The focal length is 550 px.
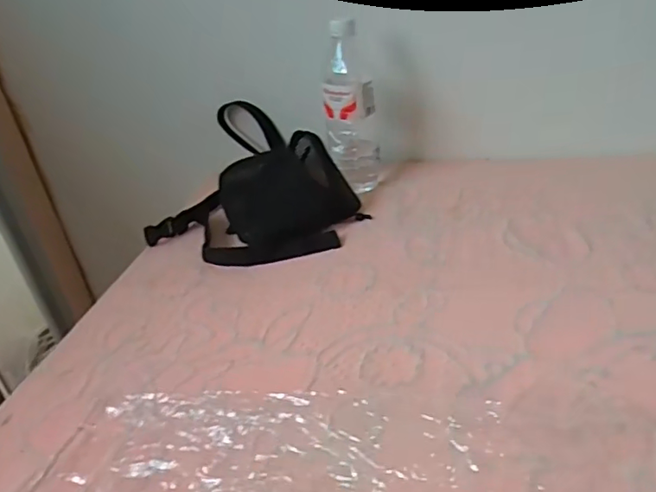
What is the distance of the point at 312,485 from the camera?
0.376 meters

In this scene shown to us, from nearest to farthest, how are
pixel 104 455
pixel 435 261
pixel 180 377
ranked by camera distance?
pixel 104 455, pixel 180 377, pixel 435 261

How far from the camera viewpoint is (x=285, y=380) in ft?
1.580

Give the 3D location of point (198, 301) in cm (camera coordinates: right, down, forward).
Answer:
(-13.9, 6.0, 59.9)

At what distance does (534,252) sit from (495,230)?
6.1 cm

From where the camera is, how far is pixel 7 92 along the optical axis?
95.8 cm

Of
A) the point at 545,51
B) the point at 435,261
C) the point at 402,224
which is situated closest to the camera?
the point at 435,261

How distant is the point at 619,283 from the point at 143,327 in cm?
47.8

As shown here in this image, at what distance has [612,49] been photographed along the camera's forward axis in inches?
36.93

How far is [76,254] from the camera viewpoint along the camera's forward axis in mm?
1097

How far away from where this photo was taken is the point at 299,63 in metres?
1.132

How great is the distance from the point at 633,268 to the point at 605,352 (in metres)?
0.133

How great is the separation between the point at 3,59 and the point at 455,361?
874 millimetres

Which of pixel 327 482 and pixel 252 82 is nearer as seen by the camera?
pixel 327 482

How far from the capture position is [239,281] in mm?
620

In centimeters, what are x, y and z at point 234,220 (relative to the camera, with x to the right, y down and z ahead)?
(-11.7, -3.1, 69.5)

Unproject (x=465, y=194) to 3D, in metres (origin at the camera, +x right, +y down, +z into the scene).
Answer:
(0.183, -0.068, 0.736)

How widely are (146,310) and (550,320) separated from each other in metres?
0.405

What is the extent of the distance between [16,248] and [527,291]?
1113 mm

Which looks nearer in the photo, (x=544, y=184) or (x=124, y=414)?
(x=124, y=414)

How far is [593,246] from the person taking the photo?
23.39 inches

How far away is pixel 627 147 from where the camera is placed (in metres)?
0.943
